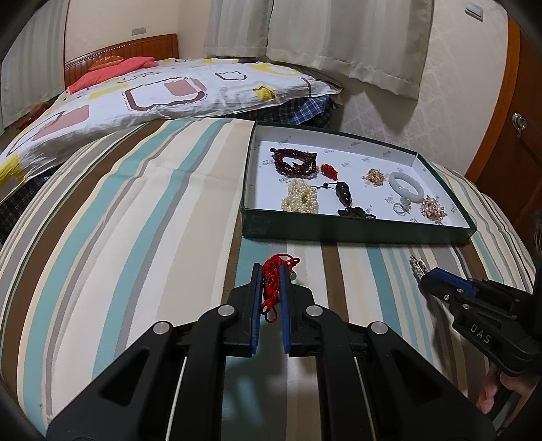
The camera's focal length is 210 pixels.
nearest pick (the green tray at (x=356, y=232), the patterned quilt at (x=152, y=92)): the green tray
nearer the camera, the surface at (x=350, y=202) or the brooch at (x=417, y=265): the brooch at (x=417, y=265)
nearer to lens (the surface at (x=399, y=302) / the surface at (x=279, y=139)): the surface at (x=399, y=302)
the surface at (x=366, y=134) depth from viewpoint: 35.1 inches
depth order the surface at (x=351, y=93) vs the surface at (x=122, y=142) - farther: the surface at (x=351, y=93)
the surface at (x=200, y=163) z distance from camera: 10.4 inches
